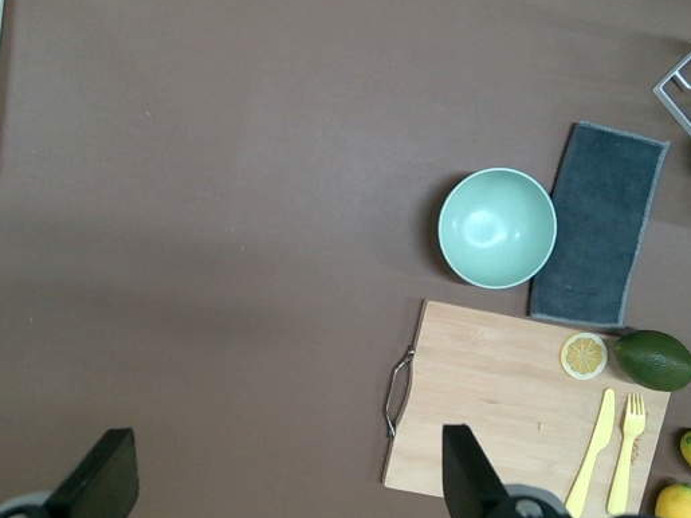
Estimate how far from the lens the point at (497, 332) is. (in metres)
Depth: 0.632 m.
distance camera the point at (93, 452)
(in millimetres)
Its depth is about 131 mm.
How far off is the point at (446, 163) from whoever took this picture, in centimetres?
Roughly 61.5 cm.
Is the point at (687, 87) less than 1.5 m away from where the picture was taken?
yep
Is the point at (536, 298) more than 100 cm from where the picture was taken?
nope
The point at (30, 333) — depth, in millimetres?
Maybe 593 mm.
